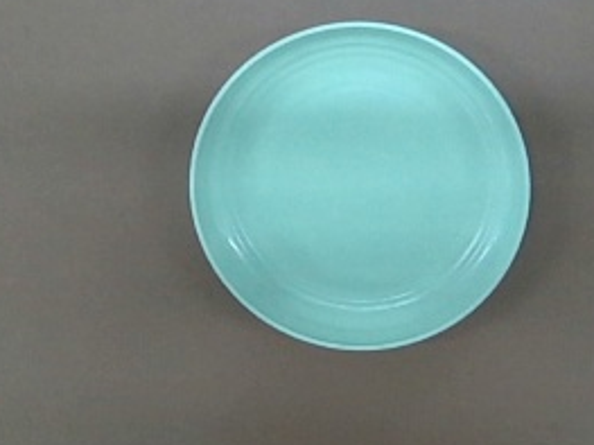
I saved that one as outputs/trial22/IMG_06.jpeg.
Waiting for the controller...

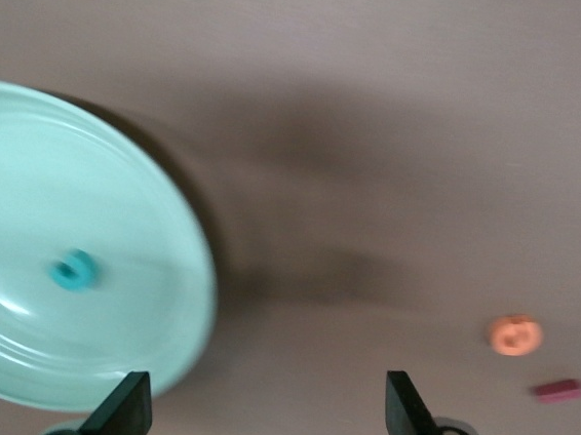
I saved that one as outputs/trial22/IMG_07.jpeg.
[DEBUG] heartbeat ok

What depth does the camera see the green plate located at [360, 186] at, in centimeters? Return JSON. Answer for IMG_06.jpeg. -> {"answer_cm": 52.8}
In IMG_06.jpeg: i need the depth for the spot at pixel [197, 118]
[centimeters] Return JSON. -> {"answer_cm": 53.0}
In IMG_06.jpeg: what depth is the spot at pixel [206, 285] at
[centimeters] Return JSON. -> {"answer_cm": 56.2}
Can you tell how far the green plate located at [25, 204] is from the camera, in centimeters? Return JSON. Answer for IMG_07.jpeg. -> {"answer_cm": 22.1}
